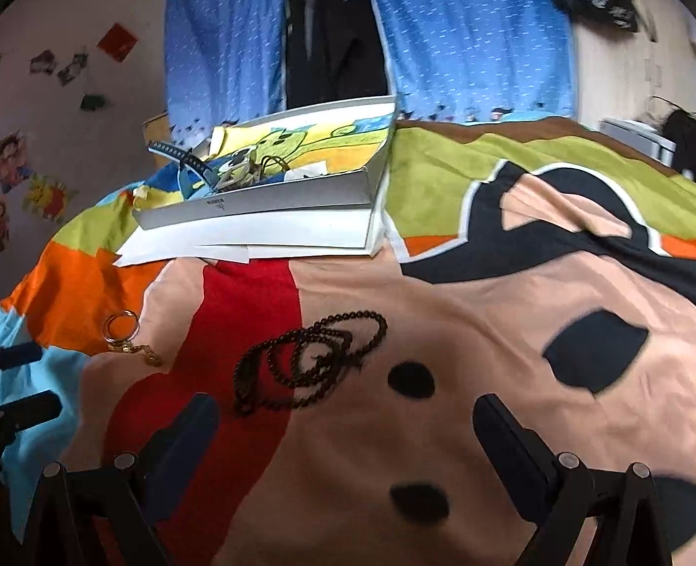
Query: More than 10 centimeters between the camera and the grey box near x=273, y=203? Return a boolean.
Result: true
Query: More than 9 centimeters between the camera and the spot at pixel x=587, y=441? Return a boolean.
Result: true
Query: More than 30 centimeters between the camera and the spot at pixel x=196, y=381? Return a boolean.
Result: false
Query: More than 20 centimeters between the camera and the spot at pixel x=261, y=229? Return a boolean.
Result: true
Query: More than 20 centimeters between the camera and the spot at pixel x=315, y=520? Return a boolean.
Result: false
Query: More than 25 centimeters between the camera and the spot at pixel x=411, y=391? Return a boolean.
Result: false
